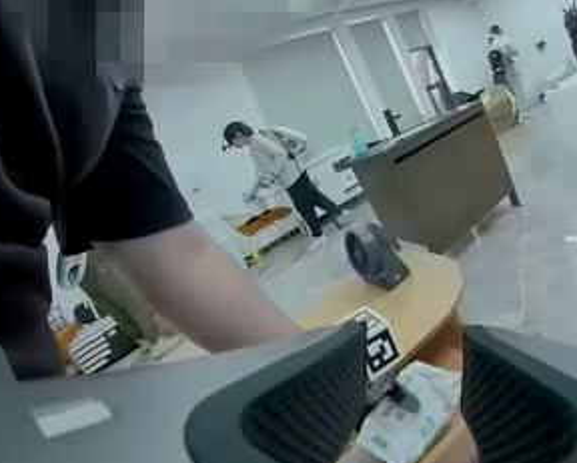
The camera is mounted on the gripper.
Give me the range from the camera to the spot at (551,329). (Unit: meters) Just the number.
0.76
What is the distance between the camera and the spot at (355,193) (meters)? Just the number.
3.73
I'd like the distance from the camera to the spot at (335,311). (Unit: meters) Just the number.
0.88
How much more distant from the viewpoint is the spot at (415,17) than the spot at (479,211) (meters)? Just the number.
2.71
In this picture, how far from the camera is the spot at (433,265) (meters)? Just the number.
0.78
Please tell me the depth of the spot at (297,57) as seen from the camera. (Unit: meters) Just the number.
3.90
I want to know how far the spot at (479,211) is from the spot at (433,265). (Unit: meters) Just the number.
0.93
